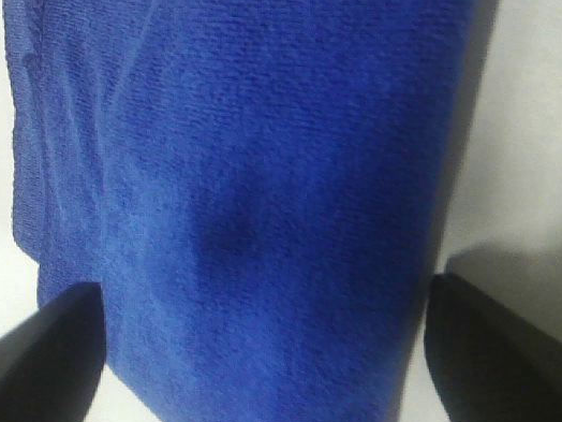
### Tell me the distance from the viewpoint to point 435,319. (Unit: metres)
about 0.101 m

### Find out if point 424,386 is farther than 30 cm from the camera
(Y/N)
N

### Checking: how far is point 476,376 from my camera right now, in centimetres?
about 9.3 cm

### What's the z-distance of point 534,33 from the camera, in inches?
about 3.3 in

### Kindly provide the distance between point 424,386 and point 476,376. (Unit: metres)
about 0.022 m

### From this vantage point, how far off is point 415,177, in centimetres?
about 9.6 cm

